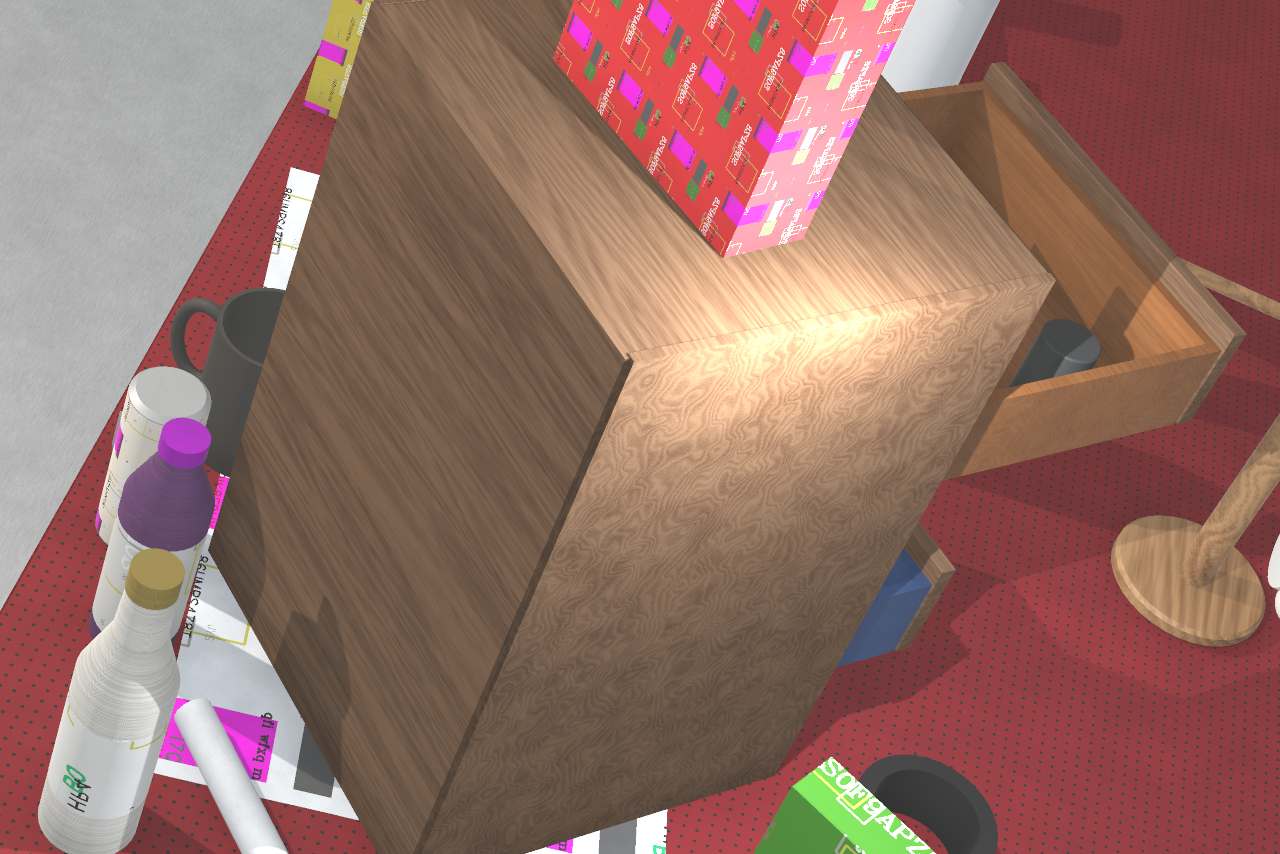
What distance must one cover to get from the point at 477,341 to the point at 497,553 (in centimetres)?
11.9

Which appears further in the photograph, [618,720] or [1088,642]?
[1088,642]

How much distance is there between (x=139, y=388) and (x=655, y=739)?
395mm

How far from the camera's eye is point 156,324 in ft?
9.65

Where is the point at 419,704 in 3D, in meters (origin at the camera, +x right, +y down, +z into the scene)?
(-0.131, 0.165, 1.536)

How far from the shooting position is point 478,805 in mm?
1567

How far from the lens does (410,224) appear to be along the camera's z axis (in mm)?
1447

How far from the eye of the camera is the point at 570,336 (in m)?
1.33

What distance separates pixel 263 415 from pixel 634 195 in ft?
1.19

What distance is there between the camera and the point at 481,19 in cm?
146.0

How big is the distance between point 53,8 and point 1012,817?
1.96 meters

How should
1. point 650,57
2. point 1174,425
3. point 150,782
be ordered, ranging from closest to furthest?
1. point 650,57
2. point 150,782
3. point 1174,425

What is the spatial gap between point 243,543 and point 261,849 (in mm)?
227

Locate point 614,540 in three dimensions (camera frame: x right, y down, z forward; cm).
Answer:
(-1.4, 6.2, 141.6)

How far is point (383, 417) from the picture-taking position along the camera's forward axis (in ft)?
4.96

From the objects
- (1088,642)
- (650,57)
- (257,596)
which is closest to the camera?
(650,57)

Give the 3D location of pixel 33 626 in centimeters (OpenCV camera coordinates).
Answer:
(-38.8, 12.8, 165.6)

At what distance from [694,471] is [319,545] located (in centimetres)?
31.0

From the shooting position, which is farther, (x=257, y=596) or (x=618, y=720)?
(x=257, y=596)

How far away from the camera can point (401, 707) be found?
61.25 inches

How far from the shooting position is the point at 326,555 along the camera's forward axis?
5.258 feet

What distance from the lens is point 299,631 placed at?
5.422 feet
